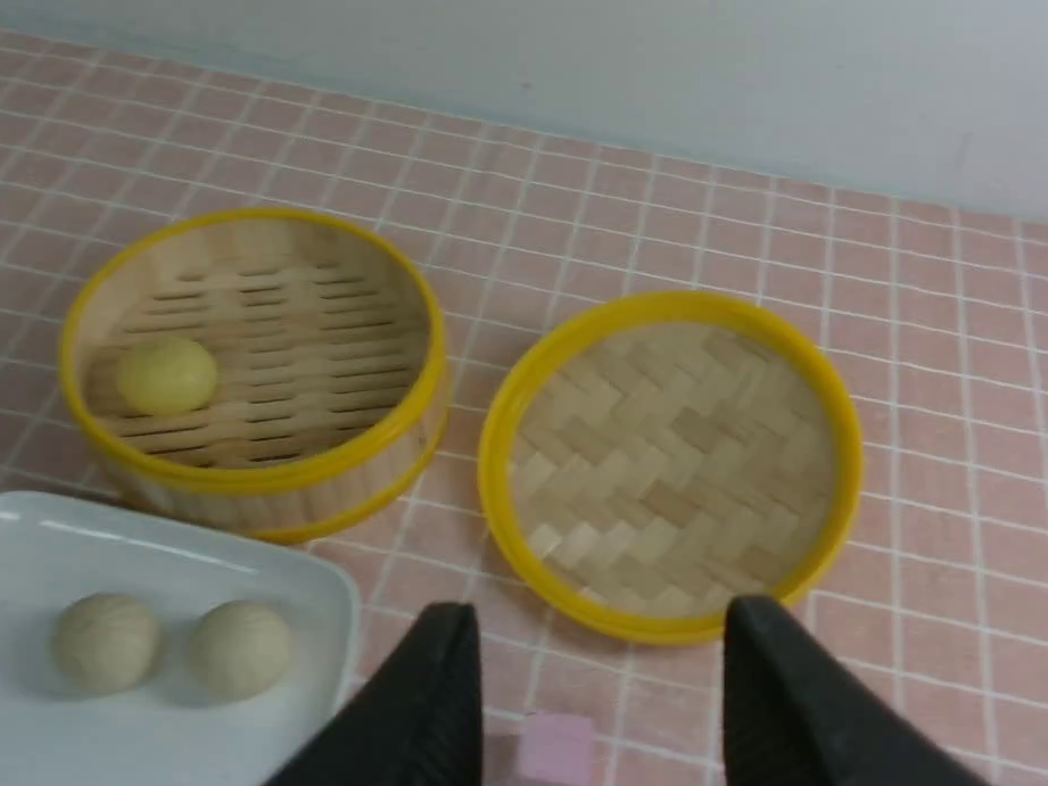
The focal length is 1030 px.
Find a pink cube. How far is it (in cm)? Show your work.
Location: (553, 746)
Endpoints: (517, 756), (593, 756)
Size in pixels = 593 - 517 = 76 px
Real size ≈ 3.6 cm
Depth = focal length × real size / size in pixels = 1030 × 3.6 / 76 = 48.8 cm
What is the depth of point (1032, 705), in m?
0.556
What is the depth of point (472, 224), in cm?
78.0
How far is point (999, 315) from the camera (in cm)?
74.3
